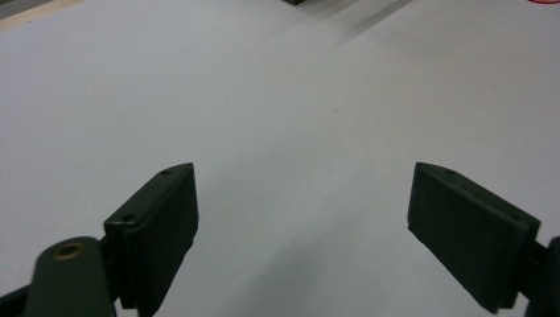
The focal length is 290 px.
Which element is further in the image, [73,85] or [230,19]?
[230,19]

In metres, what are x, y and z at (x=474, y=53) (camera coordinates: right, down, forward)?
(0.163, -0.088, 0.239)

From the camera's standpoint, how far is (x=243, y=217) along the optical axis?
0.535 feet

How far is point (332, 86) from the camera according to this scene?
0.224 meters

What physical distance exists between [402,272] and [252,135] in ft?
0.401

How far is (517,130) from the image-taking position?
189mm

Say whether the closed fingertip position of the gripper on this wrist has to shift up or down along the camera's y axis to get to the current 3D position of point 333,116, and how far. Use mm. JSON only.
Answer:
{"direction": "up", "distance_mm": 37}

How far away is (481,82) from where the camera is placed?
0.715ft

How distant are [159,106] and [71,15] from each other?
0.205 m

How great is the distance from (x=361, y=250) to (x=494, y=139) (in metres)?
0.121

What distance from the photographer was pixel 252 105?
217 millimetres

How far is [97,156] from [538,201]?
0.898 ft

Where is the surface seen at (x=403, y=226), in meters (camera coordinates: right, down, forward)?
(0.067, 0.037, 0.155)

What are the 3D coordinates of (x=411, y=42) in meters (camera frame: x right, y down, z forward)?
(0.116, -0.103, 0.253)

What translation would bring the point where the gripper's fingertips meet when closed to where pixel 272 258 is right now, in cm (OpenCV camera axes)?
(-1.3, 4.4, 3.5)

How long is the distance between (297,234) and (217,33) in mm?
217

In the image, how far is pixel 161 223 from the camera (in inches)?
2.84

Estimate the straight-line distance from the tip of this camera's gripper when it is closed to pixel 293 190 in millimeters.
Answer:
59

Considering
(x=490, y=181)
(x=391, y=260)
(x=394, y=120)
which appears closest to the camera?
(x=391, y=260)

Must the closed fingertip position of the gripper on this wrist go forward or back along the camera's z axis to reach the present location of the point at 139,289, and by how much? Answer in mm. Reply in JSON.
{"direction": "back", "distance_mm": 47}

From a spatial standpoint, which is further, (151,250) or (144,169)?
(144,169)

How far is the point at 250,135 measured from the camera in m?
0.199

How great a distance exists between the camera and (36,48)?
0.281m

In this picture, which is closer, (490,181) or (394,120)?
(490,181)

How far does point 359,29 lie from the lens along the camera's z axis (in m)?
0.270

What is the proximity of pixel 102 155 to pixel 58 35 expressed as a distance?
19.2 cm

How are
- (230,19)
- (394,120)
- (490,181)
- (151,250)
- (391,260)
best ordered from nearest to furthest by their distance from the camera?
(151,250), (391,260), (490,181), (394,120), (230,19)
